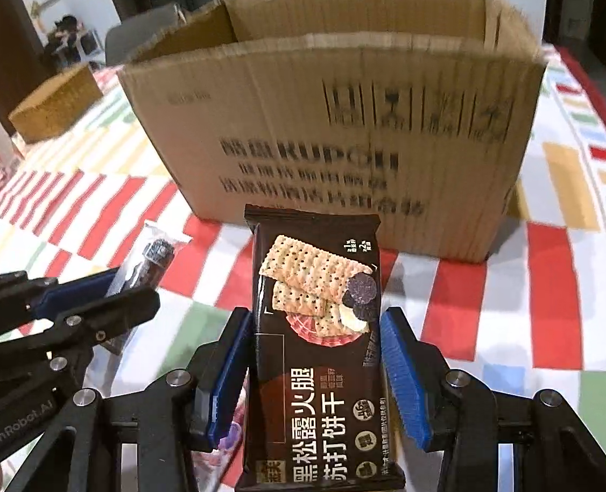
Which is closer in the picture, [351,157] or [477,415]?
[477,415]

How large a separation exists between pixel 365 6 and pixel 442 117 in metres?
0.158

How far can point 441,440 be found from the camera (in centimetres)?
6.4

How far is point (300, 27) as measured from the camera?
0.794 feet

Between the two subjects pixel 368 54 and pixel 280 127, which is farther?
pixel 280 127

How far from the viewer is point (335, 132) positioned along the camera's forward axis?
154mm

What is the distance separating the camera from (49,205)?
0.380 metres

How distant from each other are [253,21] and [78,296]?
0.860 ft

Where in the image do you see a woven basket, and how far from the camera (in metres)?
[54, 108], 0.502 metres

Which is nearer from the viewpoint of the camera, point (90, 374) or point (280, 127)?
point (280, 127)

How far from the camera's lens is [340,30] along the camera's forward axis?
0.234 m

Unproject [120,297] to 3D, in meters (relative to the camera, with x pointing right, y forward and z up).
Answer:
(-0.083, 0.134, -0.024)

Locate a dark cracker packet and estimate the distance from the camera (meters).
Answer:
(321, 356), 0.113 meters

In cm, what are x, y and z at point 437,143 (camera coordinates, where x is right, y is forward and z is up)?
(6.1, 13.8, 4.6)

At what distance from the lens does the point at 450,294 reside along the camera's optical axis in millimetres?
202

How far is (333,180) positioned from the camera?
18.4cm

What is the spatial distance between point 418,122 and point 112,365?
0.868 feet

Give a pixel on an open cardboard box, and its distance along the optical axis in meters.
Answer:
(356, 135), 0.151 meters

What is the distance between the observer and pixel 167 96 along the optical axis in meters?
0.167

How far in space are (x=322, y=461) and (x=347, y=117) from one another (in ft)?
0.464
